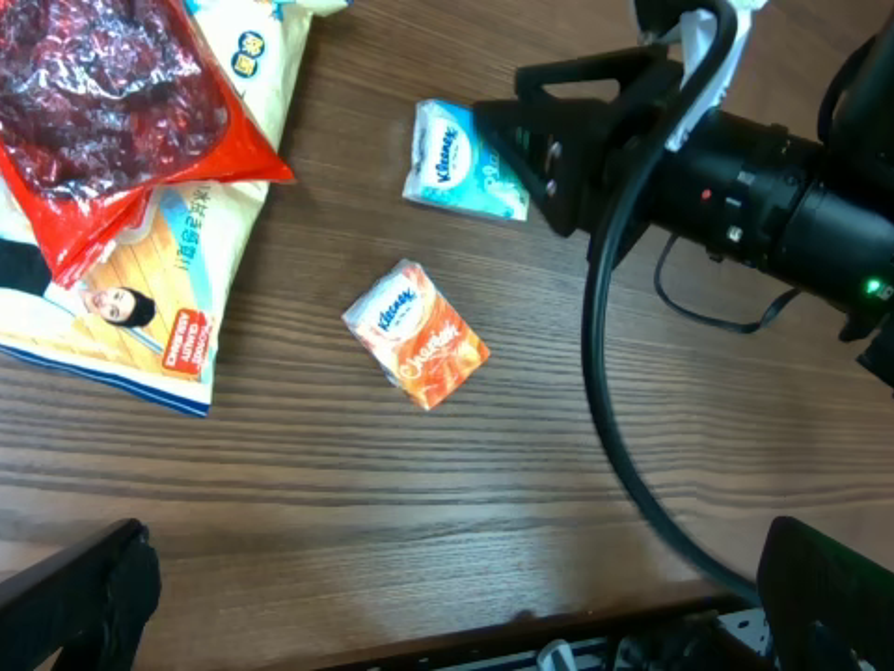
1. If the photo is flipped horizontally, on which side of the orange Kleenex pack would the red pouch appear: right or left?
right
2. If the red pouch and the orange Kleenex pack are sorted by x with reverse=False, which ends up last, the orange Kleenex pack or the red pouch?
the orange Kleenex pack
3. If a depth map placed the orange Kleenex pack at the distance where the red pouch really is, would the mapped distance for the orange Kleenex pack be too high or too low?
too low
